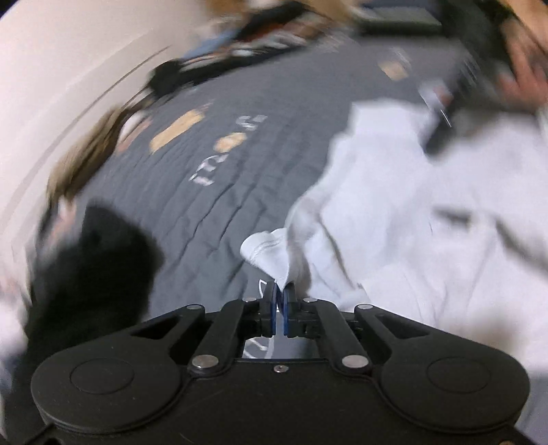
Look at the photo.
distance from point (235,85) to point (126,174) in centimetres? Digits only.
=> 46
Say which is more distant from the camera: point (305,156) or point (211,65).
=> point (211,65)
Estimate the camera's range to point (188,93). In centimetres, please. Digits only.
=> 105
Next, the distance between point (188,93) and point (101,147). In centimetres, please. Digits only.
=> 52
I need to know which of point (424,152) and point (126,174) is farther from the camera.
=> point (126,174)
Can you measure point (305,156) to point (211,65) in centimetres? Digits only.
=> 95
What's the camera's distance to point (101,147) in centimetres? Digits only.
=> 102
